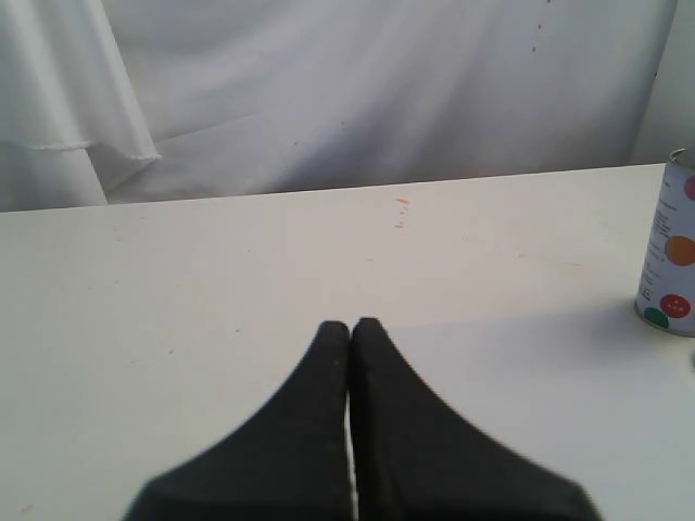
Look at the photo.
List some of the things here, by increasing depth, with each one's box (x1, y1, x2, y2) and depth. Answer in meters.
1. polka dot tin can: [635, 150, 695, 336], 0.413 m
2. white curtain: [0, 0, 677, 208], 0.760 m

